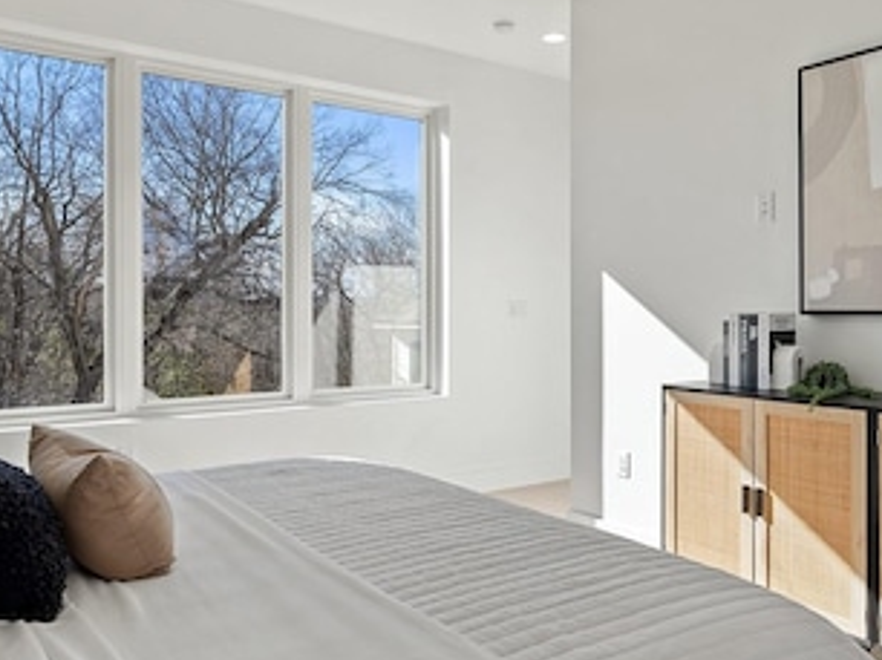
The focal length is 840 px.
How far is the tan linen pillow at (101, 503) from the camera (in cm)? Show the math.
Opposite edges: (53, 427), (131, 581)
Physical size ≈ 29.3 cm
Apparent size = √((131 - 53)² + (581 - 427)²) = 173 px
Distance from the camera = focal length × physical size / apparent size = 840 × 29.3 / 173 = 142.3 cm
